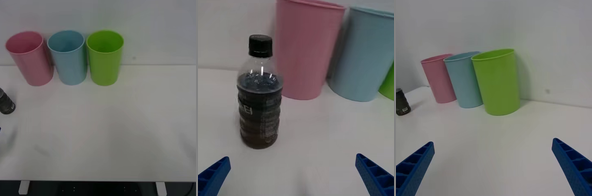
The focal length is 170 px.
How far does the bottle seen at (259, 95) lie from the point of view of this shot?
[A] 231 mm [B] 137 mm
[A] 231 mm
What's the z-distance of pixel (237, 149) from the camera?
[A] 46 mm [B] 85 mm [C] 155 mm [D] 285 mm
[D] 285 mm
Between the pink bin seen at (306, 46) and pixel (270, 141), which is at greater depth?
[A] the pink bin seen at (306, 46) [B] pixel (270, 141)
[A] the pink bin seen at (306, 46)
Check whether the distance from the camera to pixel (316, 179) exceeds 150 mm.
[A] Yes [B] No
[A] Yes
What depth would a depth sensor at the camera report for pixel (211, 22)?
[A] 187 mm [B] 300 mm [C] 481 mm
[C] 481 mm
